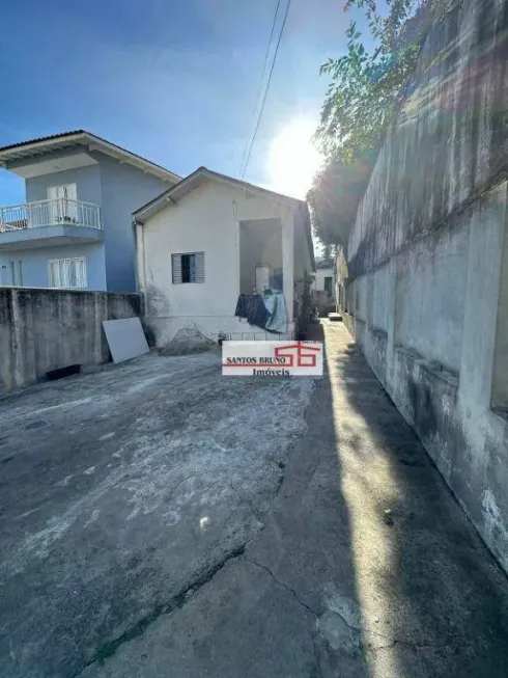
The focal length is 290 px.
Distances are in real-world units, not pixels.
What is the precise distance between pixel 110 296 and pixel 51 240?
532 cm

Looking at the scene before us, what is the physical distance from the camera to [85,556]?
183 cm

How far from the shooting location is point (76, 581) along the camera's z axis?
1660mm

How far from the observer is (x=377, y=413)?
409 cm

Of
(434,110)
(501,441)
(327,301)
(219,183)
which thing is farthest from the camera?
(327,301)

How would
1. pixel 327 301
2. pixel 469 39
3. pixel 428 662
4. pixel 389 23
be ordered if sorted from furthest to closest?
pixel 327 301, pixel 389 23, pixel 469 39, pixel 428 662

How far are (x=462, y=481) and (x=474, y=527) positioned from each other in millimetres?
292

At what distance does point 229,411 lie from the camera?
170 inches

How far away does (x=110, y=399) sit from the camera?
16.5ft

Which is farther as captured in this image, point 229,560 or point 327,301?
point 327,301

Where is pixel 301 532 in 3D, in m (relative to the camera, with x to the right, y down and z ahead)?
(0.33, 1.33, 2.01)

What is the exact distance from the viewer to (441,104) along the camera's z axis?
112 inches

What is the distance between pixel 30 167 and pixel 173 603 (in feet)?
51.4

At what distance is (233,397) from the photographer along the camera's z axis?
498 cm

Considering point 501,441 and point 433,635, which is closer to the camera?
point 433,635

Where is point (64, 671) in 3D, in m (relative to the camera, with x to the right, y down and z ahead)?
(-0.81, 1.41, 1.24)

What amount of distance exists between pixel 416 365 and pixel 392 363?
121cm

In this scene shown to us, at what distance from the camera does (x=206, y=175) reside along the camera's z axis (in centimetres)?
902

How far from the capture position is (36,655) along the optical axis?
1306 mm

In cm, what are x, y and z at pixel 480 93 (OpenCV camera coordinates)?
(162, -175, 208)

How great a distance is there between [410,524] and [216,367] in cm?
563

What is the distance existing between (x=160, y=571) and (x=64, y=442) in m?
2.43

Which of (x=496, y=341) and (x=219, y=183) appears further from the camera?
(x=219, y=183)
